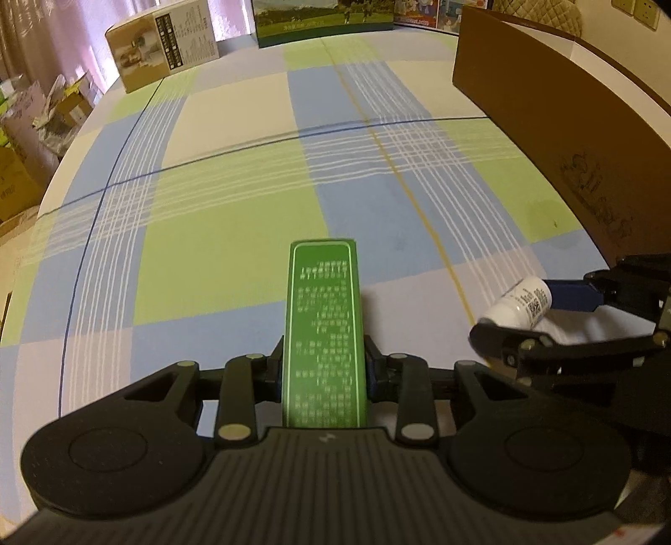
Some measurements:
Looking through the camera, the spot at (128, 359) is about 16.9 cm away.
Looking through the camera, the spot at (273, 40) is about 44.2 cm away.
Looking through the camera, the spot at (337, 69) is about 37.2 cm away.
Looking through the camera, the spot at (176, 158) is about 28.3 cm away.
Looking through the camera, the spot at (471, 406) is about 6.9 cm away.
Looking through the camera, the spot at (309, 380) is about 10.6 cm away.
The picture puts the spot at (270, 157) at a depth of 27.0 cm.
